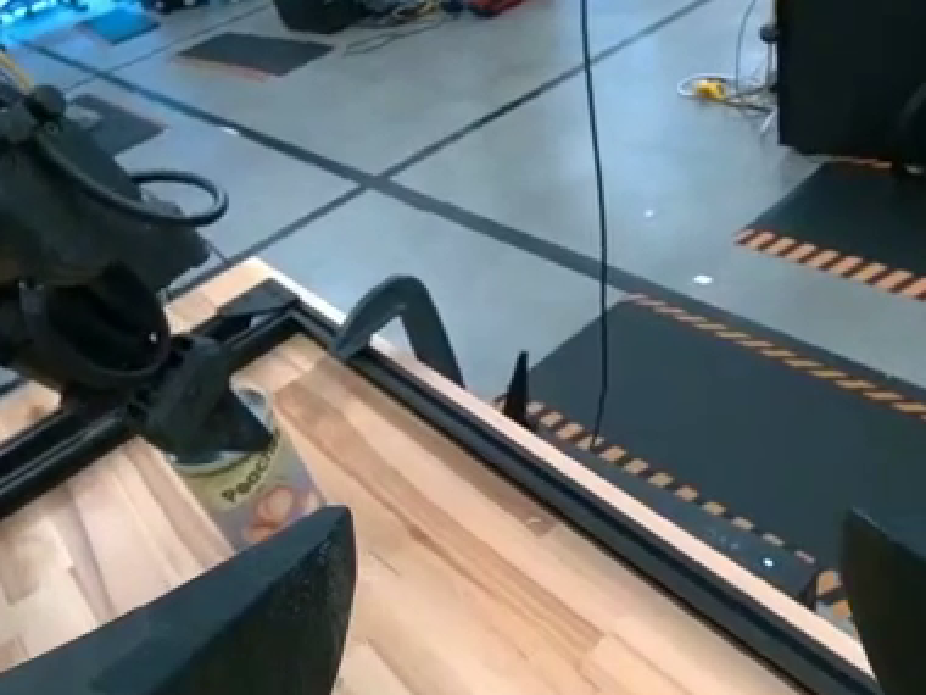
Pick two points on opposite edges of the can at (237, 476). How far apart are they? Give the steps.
True size ~ 6.3 cm
Edge pixels: (201, 502), (288, 440)
Apparent size = sqrt((288 - 201)**2 + (502 - 440)**2) = 107 px
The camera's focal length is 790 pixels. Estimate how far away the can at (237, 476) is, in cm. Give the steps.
Depth = focal length * true size / apparent size = 790 * 6.3 / 107 = 46.5 cm
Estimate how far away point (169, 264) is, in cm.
39.5
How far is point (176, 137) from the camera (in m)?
3.919
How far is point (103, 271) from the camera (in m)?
0.364
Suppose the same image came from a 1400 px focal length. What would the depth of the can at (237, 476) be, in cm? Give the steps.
Depth = focal length * true size / apparent size = 1400 * 6.3 / 107 = 82.4 cm
